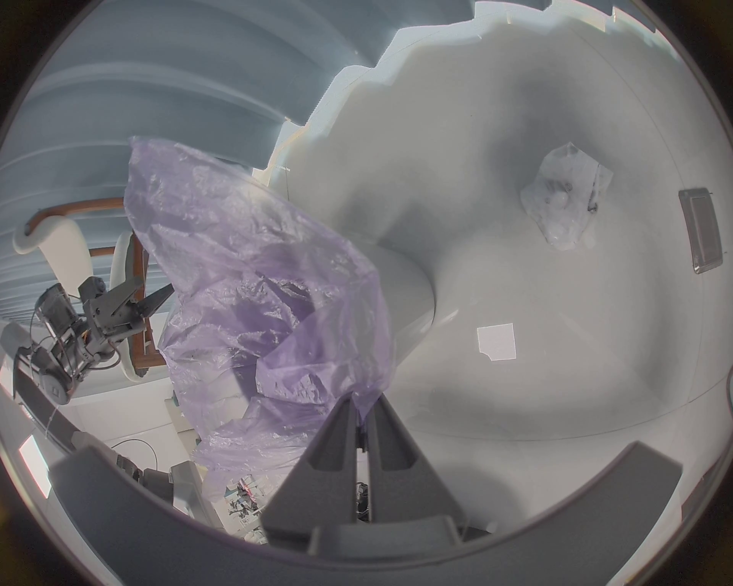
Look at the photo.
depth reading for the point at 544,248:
20 centimetres
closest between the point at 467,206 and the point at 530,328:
the point at 530,328
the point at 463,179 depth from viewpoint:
25 centimetres
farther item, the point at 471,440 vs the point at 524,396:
the point at 471,440
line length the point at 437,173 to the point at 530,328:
27 centimetres
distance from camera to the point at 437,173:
27 centimetres
